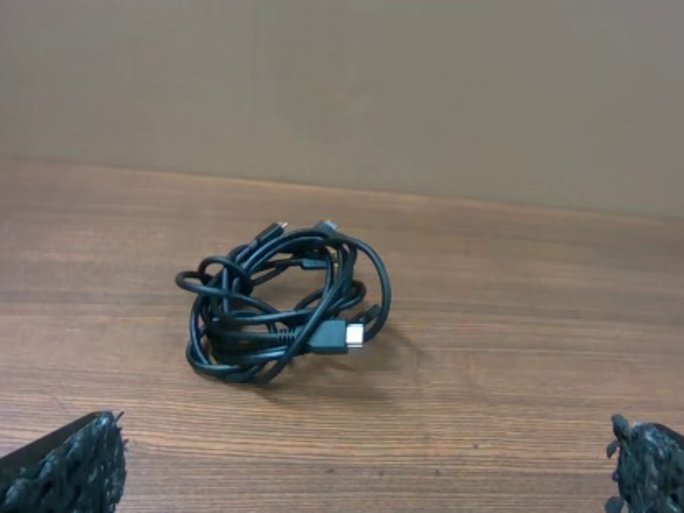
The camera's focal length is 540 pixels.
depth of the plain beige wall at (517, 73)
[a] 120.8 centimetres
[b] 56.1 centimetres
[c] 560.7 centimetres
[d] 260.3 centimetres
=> b
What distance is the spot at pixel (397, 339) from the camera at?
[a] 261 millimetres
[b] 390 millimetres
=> b
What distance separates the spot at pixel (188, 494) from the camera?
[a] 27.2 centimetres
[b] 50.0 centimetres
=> a
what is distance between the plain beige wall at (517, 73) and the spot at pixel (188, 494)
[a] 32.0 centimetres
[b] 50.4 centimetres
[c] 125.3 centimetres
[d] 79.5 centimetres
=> b
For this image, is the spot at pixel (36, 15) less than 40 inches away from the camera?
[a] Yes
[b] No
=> a
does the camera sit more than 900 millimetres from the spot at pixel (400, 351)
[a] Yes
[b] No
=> b
